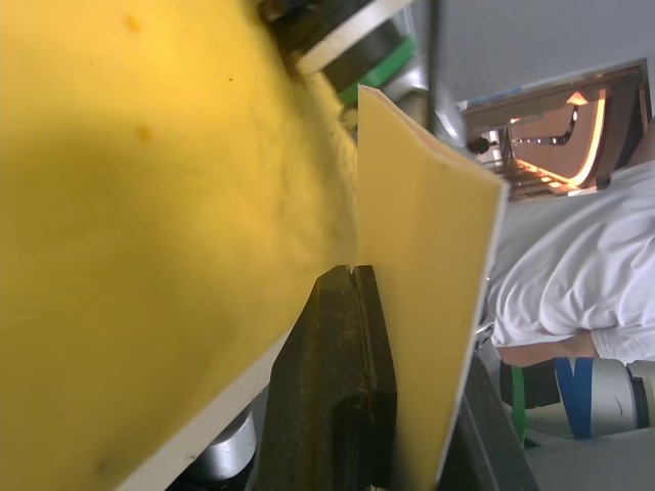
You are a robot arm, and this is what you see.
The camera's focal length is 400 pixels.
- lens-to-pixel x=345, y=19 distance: 20.1 cm
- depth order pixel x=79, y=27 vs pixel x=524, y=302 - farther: pixel x=524, y=302
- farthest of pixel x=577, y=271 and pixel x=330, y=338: pixel x=577, y=271
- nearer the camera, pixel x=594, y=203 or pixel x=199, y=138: pixel x=199, y=138
